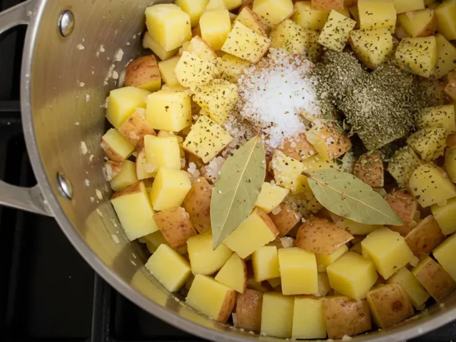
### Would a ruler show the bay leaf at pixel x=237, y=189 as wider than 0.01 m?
Yes.

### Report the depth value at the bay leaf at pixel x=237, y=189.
Approx. 0.481 m.

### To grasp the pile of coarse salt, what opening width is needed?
Approx. 0.045 m.

